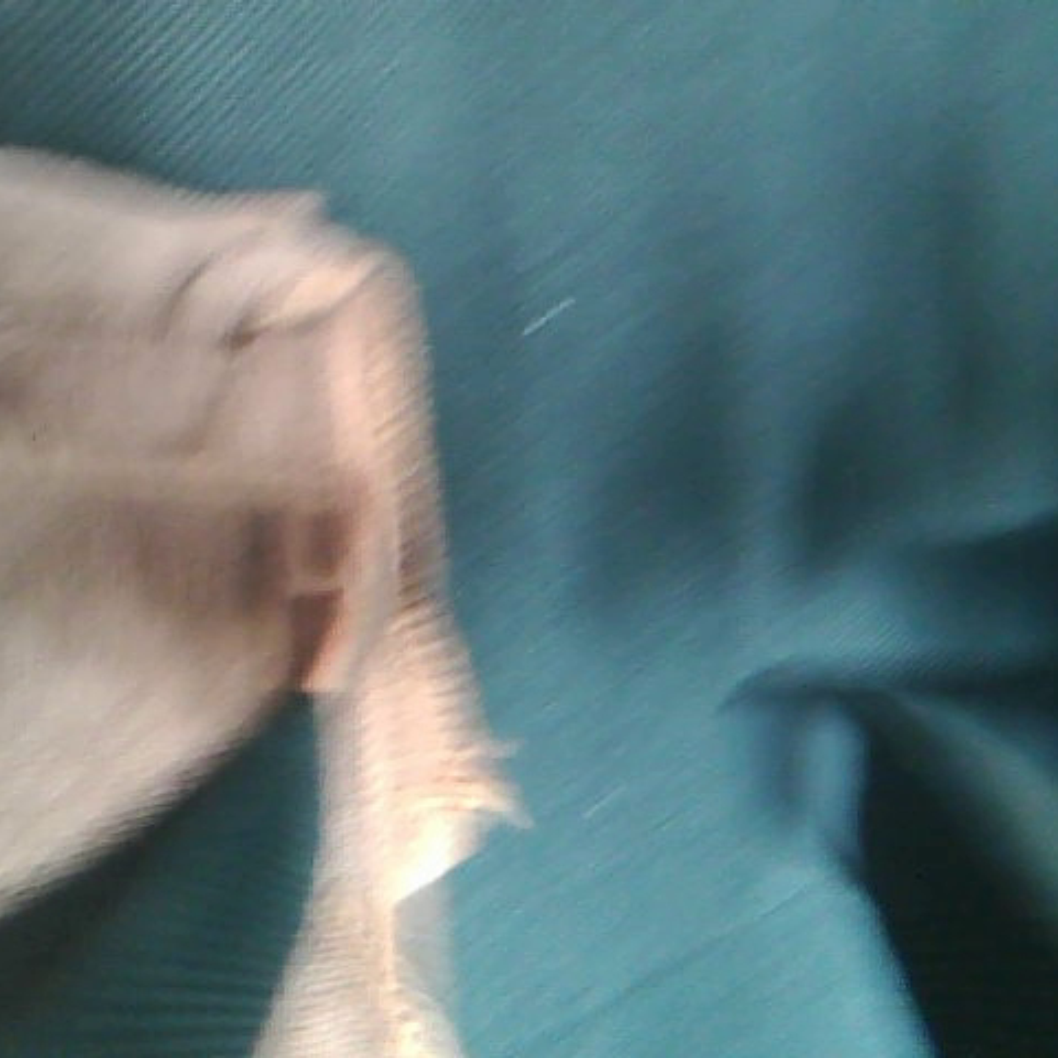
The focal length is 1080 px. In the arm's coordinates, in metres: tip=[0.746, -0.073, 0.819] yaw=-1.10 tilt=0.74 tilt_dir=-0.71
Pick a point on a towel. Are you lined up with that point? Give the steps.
Towel: at (87, 576)
Spot straight below the gripper: (268, 626)
Offset right in the image ≈ -0.027 m
Offset up in the image ≈ 0.011 m
Image right, in the arm's axes = (cos(yaw), sin(yaw)) = (cos(-1.10), sin(-1.10)) = (0.454, -0.891)
Image up, in the arm's axes = (-sin(yaw), cos(yaw)) = (0.891, 0.454)
Move = offset right * image right + offset up * image up = -0.027 * (0.454, -0.891) + 0.011 * (0.891, 0.454) = (-0.002, 0.029) m
Target = tip + move = (0.746, -0.073) + (-0.002, 0.029) = (0.744, -0.044) m
Length of the move = sqrt((-0.002)^2 + 0.029^2) = 0.029 m
Lined up (within 0.02 m)? 0.029 >= 0.02, so no
